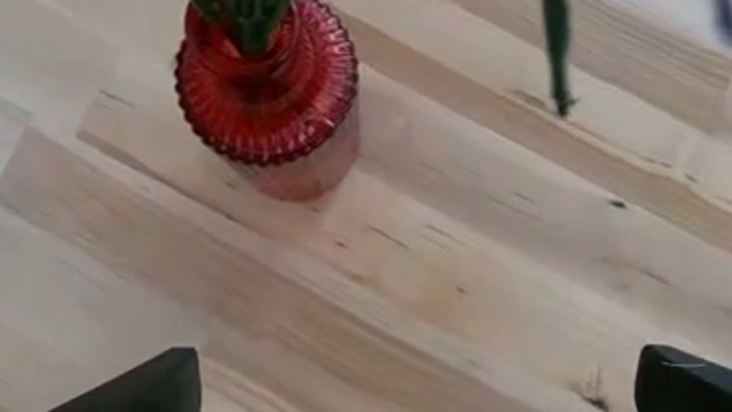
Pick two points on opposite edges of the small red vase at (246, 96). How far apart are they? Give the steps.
True size ≈ 5.6 cm
Endpoints: (180, 96), (355, 96)
Size in pixels = 355 - 180 = 175 px
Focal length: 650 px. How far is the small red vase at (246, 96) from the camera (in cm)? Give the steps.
Depth = focal length × true size / size in pixels = 650 × 5.6 / 175 = 20.8 cm
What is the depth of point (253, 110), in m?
0.20
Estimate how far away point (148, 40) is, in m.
0.29
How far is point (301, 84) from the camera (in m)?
0.19
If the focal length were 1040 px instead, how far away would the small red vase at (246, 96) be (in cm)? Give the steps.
Depth = focal length × true size / size in pixels = 1040 × 5.6 / 175 = 33.3 cm
